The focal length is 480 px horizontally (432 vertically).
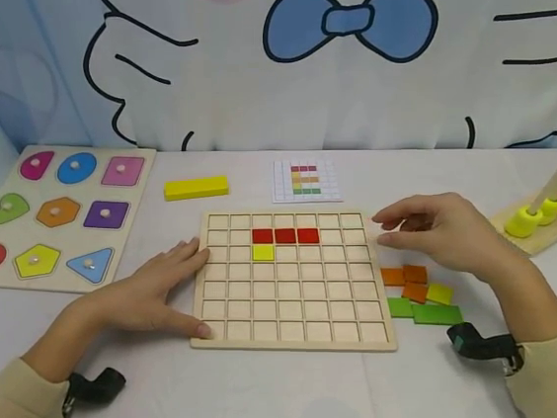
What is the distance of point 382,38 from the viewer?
0.646 m

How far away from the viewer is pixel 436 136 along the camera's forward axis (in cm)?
76.3

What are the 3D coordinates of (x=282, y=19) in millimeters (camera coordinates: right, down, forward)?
(3, -254, 604)

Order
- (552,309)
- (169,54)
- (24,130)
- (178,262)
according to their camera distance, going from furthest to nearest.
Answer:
(24,130) > (169,54) > (178,262) > (552,309)

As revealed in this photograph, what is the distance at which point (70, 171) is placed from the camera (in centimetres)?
70.1

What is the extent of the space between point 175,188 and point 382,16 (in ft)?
1.187

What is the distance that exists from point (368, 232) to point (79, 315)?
0.376m

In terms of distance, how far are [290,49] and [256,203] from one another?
22.6cm

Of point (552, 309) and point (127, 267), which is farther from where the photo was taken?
point (127, 267)

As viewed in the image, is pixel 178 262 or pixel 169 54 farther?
pixel 169 54

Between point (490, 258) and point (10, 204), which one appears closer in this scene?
point (490, 258)

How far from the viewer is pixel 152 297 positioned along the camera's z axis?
0.495 m

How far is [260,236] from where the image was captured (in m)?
0.634

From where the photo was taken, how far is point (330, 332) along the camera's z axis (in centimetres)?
54.1

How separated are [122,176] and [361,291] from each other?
38.8 centimetres

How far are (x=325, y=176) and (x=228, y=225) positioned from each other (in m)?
0.172

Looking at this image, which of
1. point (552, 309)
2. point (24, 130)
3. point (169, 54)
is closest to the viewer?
point (552, 309)

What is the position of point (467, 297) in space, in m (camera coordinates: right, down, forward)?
(0.213, 0.112, 0.577)

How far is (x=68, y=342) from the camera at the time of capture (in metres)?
0.427

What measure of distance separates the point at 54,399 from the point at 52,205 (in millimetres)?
338

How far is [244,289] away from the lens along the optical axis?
576mm

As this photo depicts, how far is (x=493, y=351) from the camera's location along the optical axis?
1.595 feet

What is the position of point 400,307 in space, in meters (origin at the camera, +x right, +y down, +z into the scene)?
(0.137, 0.124, 0.565)
